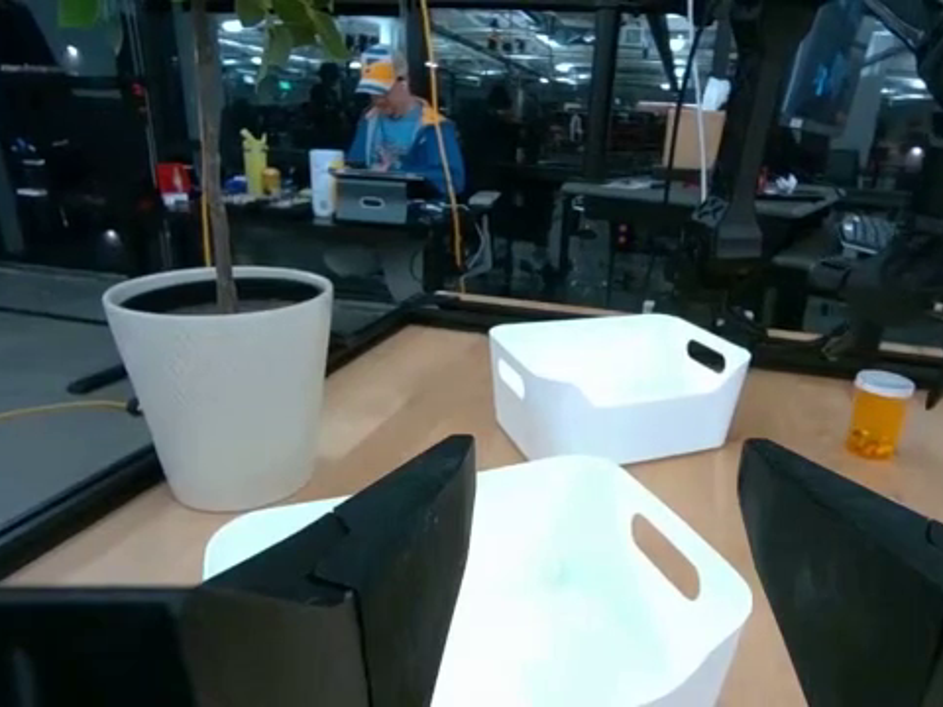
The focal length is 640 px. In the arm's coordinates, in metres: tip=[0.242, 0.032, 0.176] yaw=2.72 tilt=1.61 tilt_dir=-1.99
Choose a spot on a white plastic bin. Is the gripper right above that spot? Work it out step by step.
White plastic bin: pixel (602, 419)
Going straight down, the gripper lands: below the image
Gap right in the image ≈ 0.036 m
Gap up in the image ≈ 0.330 m
Image right, in the arm's axes = (cos(yaw), sin(yaw)) = (cos(2.72), sin(2.72)) = (-0.912, 0.409)
Image up, in the arm's axes = (-sin(yaw), cos(yaw)) = (-0.409, -0.912)
Move = gap right * image right + gap up * image up = 0.036 * (-0.912, 0.409) + 0.330 * (-0.409, -0.912) = (-0.168, -0.286) m
Goal = tip + move = (0.242, 0.032) + (-0.168, -0.286) = (0.074, -0.254) m
Distance to move = sqrt((-0.168)^2 + (-0.286)^2) = 0.332 m
Lined up (within 0.02 m)? 0.332 >= 0.02, so no
